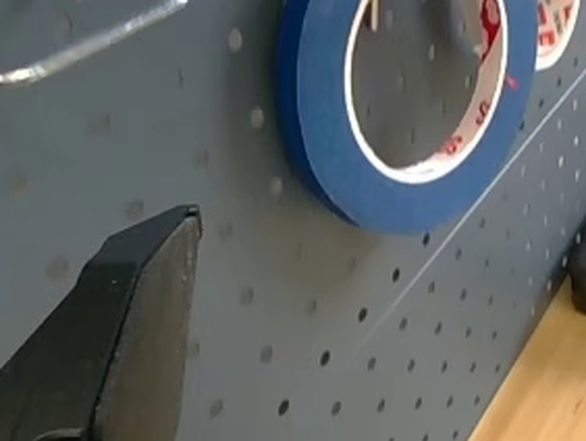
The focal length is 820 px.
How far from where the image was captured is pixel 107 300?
98 mm

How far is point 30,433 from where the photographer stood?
0.261 ft

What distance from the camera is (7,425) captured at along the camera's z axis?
0.266ft

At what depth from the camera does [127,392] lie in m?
0.092

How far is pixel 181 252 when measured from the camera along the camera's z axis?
121mm
